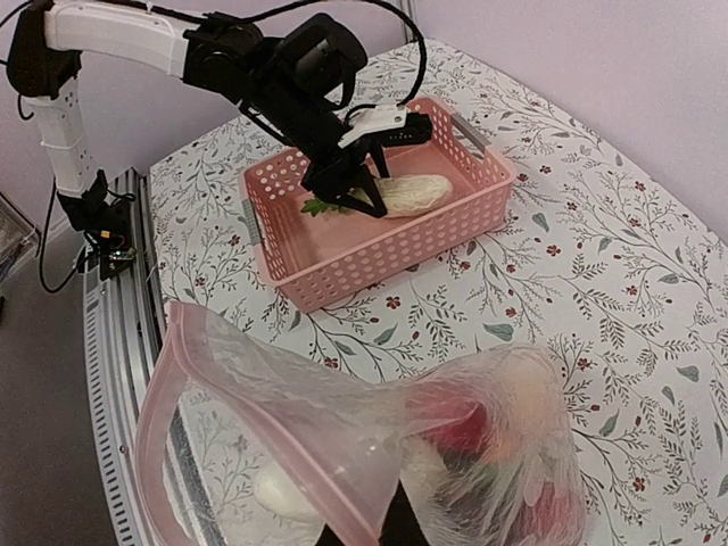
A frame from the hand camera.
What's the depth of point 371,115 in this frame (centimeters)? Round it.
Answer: 39
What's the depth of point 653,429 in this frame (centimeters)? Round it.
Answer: 29
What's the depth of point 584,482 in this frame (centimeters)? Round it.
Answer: 28
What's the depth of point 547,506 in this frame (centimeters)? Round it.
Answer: 26
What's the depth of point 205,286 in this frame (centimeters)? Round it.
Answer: 50
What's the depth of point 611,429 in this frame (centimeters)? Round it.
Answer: 30
